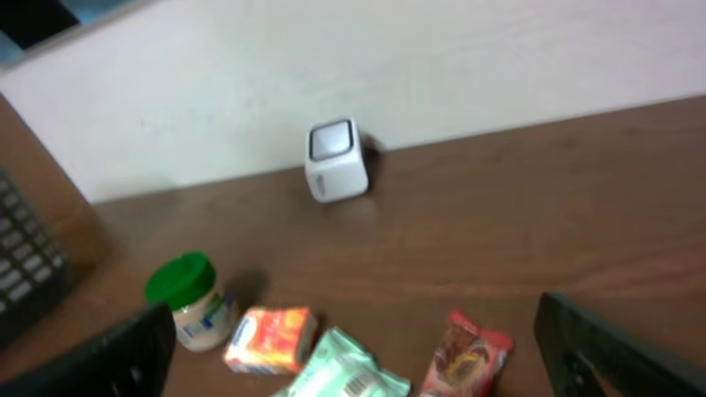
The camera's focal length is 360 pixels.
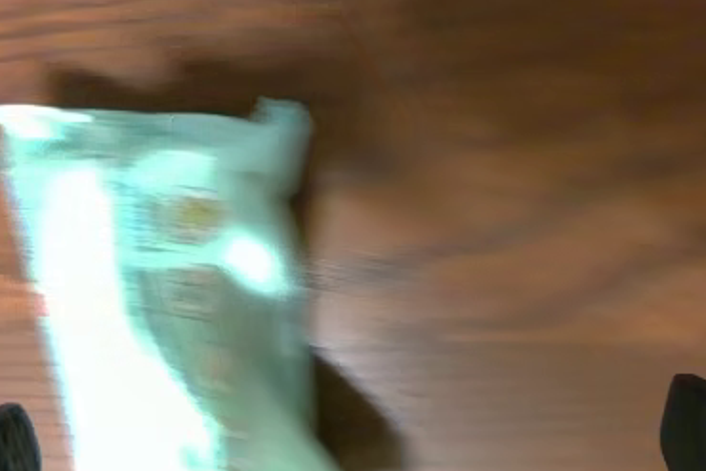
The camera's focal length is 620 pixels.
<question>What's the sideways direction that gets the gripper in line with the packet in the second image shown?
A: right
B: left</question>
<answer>B</answer>
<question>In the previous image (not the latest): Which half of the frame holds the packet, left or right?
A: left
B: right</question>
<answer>B</answer>
